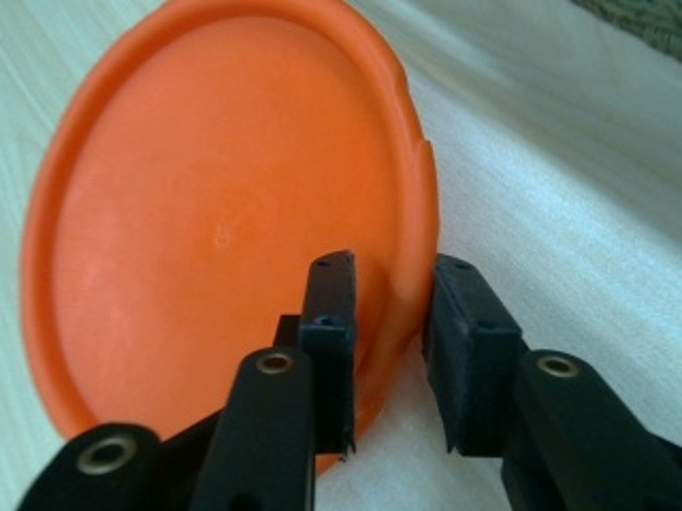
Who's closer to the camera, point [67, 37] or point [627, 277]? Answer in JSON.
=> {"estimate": "point [627, 277]"}
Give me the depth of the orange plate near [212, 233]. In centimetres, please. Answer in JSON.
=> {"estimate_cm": 13.8}
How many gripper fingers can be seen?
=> Two gripper fingers can be seen.
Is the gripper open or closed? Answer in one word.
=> Open
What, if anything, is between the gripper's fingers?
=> The rim of a round orange plastic disc, like a plate or lid, is between the fingers.
